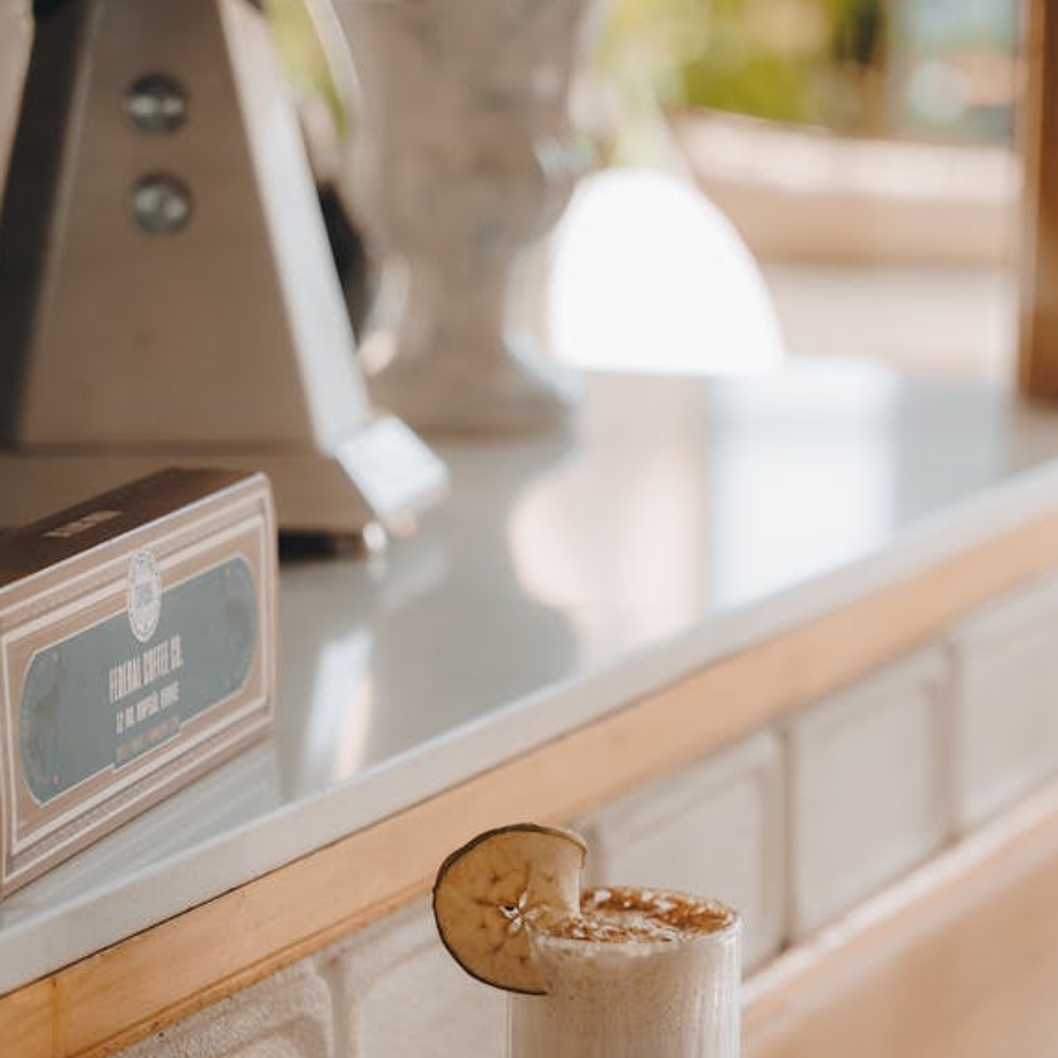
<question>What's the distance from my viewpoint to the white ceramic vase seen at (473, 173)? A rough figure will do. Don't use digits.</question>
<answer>six feet</answer>
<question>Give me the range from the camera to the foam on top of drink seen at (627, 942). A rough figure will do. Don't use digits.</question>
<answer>four feet</answer>
